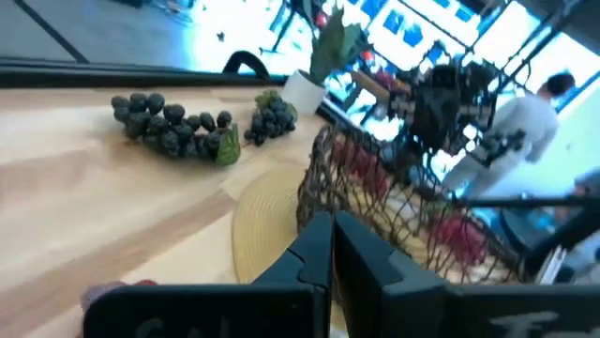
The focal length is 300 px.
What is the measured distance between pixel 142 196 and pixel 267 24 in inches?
209.03

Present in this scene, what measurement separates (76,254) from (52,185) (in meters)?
0.070

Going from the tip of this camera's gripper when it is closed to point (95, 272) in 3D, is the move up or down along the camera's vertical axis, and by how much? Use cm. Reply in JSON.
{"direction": "down", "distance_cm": 5.2}

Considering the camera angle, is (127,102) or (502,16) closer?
(127,102)

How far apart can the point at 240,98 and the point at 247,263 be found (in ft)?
1.249

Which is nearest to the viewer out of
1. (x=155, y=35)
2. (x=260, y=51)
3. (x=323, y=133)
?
(x=323, y=133)

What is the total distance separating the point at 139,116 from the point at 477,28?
3560 mm

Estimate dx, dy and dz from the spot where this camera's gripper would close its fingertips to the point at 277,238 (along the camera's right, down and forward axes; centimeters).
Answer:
(-3.8, 5.5, 23.4)

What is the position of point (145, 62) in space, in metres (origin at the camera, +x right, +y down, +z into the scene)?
(-1.233, -0.859, 2.363)

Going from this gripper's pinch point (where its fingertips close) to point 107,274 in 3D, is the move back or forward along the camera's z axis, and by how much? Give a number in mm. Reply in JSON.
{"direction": "forward", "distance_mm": 106}

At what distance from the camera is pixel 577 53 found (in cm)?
261.8

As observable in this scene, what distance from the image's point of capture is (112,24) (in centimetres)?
253.7

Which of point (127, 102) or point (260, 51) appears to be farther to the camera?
point (260, 51)

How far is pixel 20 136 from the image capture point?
0.260m

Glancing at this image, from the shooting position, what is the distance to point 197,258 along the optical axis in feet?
0.875

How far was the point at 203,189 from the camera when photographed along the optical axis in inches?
13.37

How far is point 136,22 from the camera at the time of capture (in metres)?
2.841

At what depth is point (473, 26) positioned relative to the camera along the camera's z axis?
117.95 inches

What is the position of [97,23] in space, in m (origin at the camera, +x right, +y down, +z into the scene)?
(-1.641, -1.184, 2.403)

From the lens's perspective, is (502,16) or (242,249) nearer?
(242,249)

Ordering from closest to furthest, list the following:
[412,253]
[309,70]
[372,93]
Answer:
[412,253] < [309,70] < [372,93]

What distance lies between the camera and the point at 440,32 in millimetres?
3094

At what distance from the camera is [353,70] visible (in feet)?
6.612

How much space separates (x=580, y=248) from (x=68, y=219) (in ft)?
2.867

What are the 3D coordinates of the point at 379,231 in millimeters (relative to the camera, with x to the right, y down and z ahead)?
(118, 92, 470)

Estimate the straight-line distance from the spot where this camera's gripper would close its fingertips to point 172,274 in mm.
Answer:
187

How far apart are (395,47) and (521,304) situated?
11.843 feet
